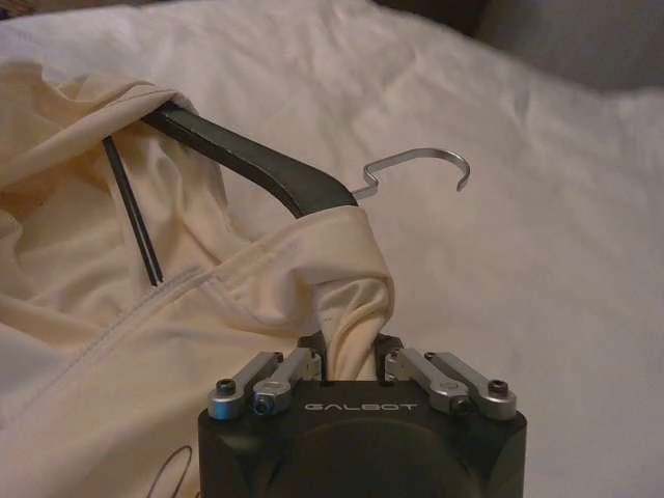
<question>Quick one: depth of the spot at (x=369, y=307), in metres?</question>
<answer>0.203 m</answer>
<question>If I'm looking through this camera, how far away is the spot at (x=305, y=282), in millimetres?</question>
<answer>218 mm</answer>
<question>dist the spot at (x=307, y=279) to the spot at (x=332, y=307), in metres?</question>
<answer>0.022 m</answer>
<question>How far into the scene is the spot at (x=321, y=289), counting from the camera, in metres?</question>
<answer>0.213 m</answer>
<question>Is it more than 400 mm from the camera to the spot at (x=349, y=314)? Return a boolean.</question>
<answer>False</answer>
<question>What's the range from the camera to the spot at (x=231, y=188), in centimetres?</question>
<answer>39.3 cm</answer>
